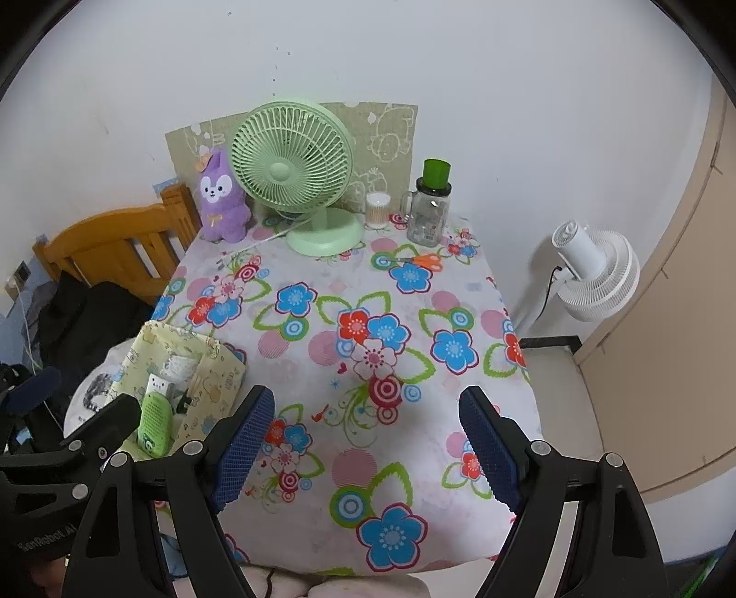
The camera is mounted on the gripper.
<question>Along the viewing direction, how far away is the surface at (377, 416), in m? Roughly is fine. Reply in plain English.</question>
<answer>The camera sees the surface at (377, 416) at a depth of 0.37 meters.</answer>
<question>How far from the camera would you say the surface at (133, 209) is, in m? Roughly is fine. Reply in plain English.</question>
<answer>The z-distance from the camera to the surface at (133, 209) is 0.56 meters.</answer>
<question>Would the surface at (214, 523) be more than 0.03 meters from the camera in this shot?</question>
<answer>Yes</answer>
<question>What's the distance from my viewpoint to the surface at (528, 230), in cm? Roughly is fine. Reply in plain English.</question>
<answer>In camera coordinates, the surface at (528, 230) has a depth of 72 centimeters.</answer>
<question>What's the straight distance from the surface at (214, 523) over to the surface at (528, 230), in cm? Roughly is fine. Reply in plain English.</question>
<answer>The surface at (528, 230) lies at a distance from the surface at (214, 523) of about 91 centimeters.</answer>
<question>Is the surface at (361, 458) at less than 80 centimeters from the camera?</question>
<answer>Yes</answer>
